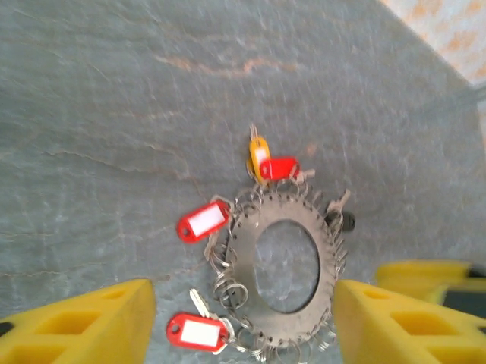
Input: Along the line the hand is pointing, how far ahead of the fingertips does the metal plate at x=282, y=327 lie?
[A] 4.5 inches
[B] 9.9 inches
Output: A
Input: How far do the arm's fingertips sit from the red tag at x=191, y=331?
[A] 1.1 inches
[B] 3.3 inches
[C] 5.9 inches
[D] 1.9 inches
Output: C
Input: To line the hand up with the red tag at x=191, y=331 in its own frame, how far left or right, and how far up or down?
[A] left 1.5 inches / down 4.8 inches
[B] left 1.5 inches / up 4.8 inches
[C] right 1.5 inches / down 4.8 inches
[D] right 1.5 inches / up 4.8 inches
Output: A
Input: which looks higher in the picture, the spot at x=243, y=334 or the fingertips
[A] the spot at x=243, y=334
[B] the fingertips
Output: B
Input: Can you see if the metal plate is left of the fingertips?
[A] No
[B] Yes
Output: A
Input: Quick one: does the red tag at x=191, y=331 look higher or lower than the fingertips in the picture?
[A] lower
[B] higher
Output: A
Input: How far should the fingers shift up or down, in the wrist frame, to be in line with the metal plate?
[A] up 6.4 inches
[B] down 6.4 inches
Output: B
